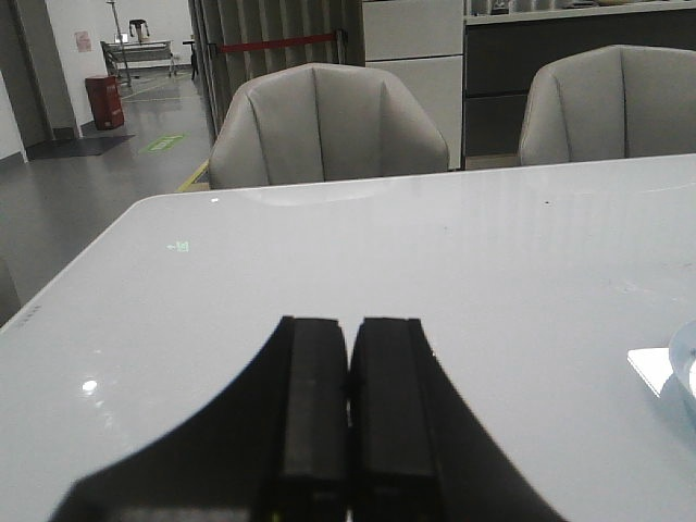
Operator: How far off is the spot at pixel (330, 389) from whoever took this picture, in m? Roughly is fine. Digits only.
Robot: 0.09
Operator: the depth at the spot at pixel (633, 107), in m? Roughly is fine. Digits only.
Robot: 1.06
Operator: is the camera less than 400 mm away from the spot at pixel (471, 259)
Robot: no
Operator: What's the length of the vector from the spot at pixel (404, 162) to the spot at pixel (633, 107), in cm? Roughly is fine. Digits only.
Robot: 46
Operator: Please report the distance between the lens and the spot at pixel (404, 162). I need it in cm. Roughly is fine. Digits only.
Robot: 111
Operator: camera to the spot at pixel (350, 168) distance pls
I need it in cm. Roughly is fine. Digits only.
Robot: 116
